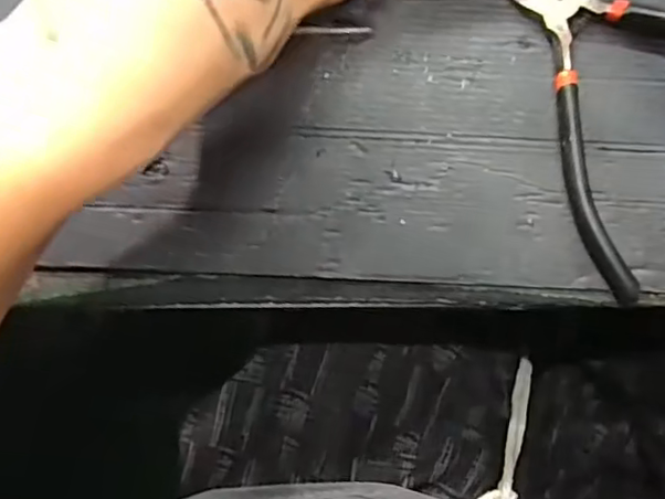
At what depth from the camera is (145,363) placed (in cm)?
78.6

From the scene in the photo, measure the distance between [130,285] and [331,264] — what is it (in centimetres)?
9.4

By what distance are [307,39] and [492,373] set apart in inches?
10.36

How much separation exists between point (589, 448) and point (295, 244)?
10.04 inches

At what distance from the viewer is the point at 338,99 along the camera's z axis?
0.320 meters

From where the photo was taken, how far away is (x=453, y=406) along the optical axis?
45.5 centimetres

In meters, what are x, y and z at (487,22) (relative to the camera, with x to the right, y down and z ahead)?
(0.072, -0.102, 0.311)

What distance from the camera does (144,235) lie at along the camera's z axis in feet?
1.095

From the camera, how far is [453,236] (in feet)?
1.012

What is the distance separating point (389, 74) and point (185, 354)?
0.552 meters

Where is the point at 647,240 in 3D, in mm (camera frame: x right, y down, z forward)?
(144, -5, 289)

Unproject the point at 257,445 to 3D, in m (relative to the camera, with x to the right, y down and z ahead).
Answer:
(-0.045, 0.126, 0.434)

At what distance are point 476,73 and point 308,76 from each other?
2.99 inches

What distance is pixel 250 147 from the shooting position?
1.070 ft

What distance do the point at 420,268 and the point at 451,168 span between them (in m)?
0.048

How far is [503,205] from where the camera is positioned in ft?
1.004

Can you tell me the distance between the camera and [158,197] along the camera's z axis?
33.4 centimetres

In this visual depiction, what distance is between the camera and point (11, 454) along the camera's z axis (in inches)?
28.72
